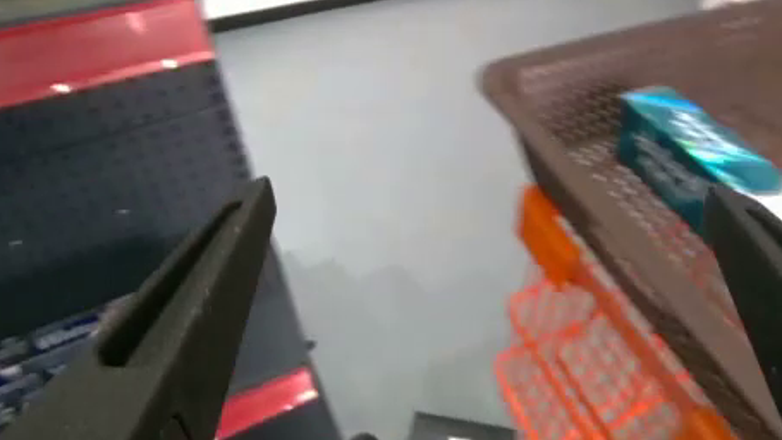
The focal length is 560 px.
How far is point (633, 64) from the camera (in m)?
0.456
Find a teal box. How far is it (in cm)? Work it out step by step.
Location: (679, 148)
Edge pixels: (655, 194), (719, 124)
Size in pixels = sqrt((719 - 655)^2 + (194 - 124)^2) = 95 px
True size: about 6.8 cm
Distance = focal length * true size / size in pixels = 560 * 6.8 / 95 = 40.1 cm
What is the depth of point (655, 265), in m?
0.304
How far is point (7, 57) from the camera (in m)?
0.344
